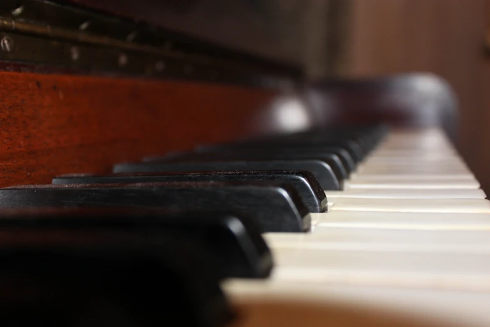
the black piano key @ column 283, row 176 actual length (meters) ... 0.08
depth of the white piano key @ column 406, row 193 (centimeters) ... 30
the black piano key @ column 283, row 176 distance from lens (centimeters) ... 27
